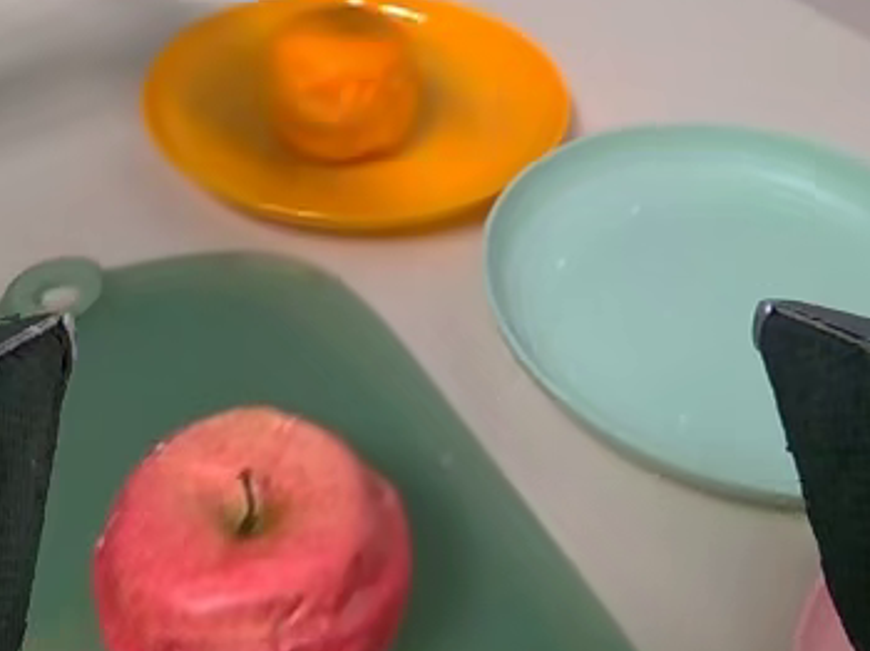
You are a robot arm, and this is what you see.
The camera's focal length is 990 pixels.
the round orange fruit width across - 7.3cm
the round orange fruit distance from lens - 41.2cm
